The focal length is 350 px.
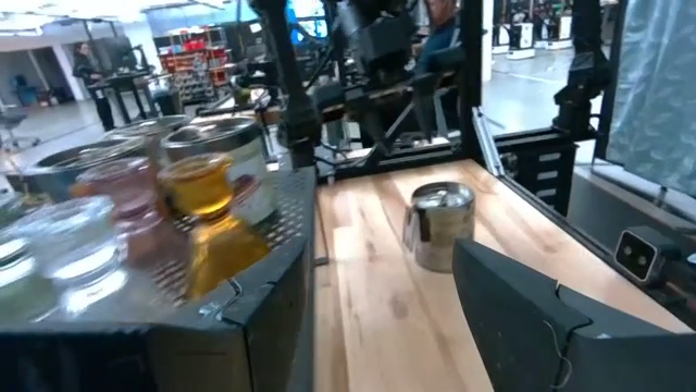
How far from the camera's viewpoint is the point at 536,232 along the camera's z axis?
0.511m

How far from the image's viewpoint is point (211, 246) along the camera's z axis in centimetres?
21.7

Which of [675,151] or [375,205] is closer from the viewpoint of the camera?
[375,205]

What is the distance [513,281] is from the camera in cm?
7.6

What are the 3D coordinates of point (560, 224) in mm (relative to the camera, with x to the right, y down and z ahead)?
(310, 36, 517)

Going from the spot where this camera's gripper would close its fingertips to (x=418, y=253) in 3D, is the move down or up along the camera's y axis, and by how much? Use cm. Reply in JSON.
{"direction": "down", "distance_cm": 4.9}

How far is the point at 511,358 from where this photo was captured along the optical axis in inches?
3.00

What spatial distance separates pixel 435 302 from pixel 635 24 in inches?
81.41

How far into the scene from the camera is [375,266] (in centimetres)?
49.2

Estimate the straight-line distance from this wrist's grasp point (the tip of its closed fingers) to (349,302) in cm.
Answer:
33.9

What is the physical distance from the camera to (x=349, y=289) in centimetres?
45.5

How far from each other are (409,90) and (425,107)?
2.9cm

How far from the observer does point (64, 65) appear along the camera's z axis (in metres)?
3.664

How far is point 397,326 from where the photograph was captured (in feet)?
1.264

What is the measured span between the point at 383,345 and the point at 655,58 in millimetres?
2003

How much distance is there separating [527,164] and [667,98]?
4.455ft

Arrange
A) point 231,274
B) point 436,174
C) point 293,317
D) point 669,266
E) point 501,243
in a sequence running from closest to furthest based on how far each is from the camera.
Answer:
point 293,317
point 231,274
point 669,266
point 501,243
point 436,174

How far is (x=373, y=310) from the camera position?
1.351 feet

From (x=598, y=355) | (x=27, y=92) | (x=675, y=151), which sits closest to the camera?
(x=598, y=355)

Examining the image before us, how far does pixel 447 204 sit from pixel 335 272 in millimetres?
180

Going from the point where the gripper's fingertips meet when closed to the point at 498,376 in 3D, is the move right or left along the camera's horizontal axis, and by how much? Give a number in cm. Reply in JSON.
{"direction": "right", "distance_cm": 2.5}

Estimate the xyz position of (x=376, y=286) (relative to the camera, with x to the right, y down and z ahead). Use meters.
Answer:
(0.033, 0.110, 0.450)

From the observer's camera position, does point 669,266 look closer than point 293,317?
No

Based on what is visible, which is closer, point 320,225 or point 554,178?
point 320,225

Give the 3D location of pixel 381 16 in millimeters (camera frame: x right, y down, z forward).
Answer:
(35, -215, 410)

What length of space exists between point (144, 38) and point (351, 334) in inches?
163.89

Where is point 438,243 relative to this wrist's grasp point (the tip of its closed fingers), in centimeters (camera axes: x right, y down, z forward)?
(9.4, 3.2, 31.0)
